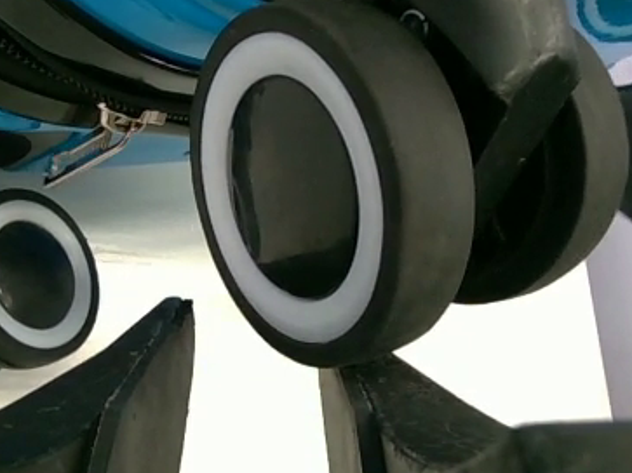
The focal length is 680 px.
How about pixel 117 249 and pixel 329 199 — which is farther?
pixel 117 249

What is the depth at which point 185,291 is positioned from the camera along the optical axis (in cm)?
30.2

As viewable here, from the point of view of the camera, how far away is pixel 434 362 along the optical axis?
1.505ft

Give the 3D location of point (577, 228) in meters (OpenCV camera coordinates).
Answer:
(0.039, -0.001, 0.103)

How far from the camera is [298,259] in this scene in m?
0.103

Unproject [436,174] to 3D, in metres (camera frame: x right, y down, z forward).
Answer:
(0.015, -0.008, 0.087)

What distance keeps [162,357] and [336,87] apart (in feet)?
0.185

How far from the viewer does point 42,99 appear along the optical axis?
15.3 centimetres

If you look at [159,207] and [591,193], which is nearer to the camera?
[591,193]

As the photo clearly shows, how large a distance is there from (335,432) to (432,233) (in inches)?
1.81

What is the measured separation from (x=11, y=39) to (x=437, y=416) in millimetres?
113

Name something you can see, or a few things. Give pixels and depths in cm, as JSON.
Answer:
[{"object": "wheel", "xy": [321, 199], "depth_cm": 9.7}]

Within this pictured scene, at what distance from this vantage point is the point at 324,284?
0.100 meters

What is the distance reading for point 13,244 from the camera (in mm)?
198

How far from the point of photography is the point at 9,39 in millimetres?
137

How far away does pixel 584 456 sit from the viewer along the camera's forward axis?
0.110 ft

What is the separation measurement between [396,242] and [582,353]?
660 mm

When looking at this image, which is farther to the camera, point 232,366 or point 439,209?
point 232,366
